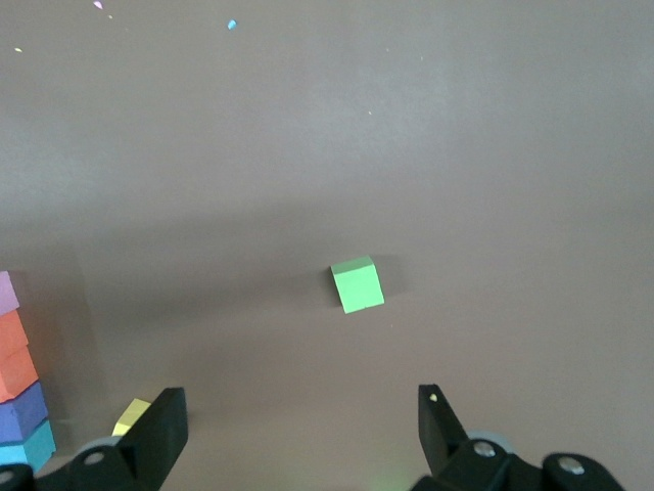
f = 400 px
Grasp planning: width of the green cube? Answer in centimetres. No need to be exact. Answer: 6 cm
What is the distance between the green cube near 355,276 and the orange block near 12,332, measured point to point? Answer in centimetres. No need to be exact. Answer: 52 cm
